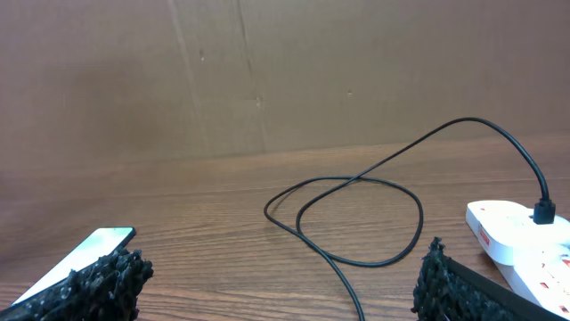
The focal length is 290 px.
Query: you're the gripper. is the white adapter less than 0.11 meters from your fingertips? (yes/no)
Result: No.
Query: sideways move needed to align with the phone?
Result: Left: 0.264 meters.
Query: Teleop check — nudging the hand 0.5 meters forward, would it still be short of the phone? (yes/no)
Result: No.
